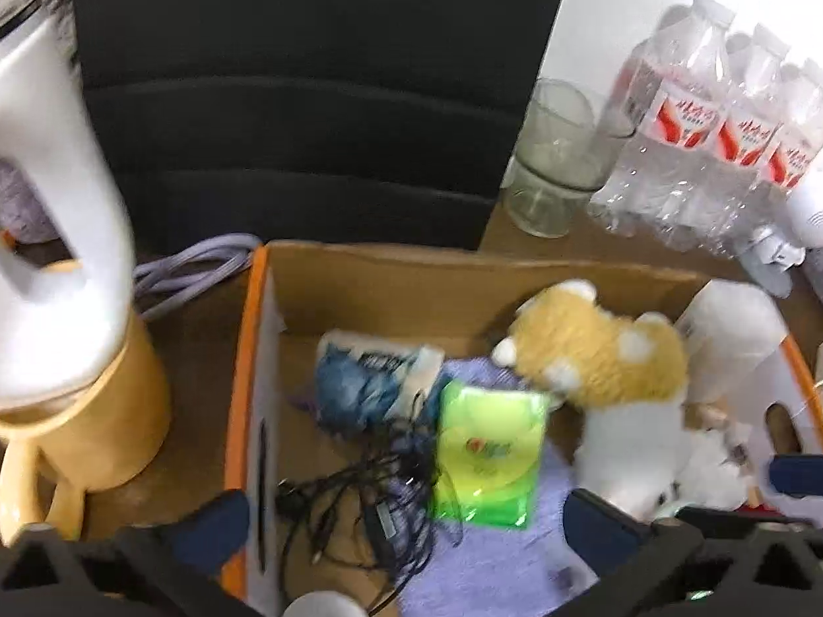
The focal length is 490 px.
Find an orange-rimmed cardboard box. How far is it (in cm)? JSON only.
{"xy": [452, 301], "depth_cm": 26.7}
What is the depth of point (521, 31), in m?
0.192
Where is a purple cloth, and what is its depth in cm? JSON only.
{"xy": [503, 578], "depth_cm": 21.2}
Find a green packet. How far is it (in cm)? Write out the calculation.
Position in the image: (489, 447)
Opposite edges: (477, 523), (496, 391)
Size in pixels = √((496 - 477)² + (523 - 391)²) = 133 px
True size ≈ 6.2 cm
Depth = focal length × true size / size in pixels = 490 × 6.2 / 133 = 22.8 cm
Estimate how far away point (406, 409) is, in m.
0.233
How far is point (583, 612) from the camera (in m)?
0.065
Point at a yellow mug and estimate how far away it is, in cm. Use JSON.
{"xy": [97, 438], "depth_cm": 18.3}
